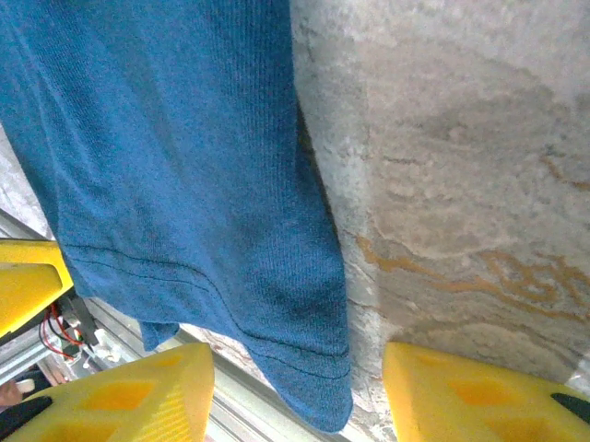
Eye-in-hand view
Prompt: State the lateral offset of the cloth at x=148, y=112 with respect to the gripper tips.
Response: left by 1.6 in

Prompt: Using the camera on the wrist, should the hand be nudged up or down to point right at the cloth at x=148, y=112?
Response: up

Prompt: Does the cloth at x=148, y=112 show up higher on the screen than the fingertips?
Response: yes

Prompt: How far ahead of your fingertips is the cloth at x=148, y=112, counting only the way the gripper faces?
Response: about 1.2 in

